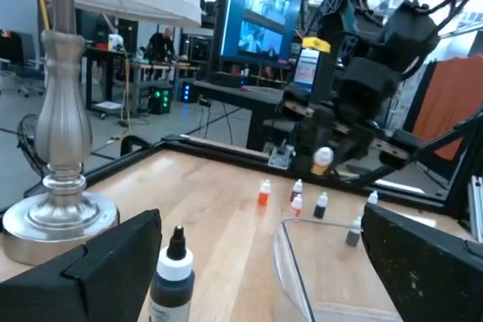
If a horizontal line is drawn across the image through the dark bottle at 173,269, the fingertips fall above it.
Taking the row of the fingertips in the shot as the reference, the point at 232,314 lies below it.
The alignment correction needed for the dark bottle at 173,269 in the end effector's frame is 5.6 cm left and 9.6 cm down.
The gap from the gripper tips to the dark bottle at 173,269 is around 13.9 cm.
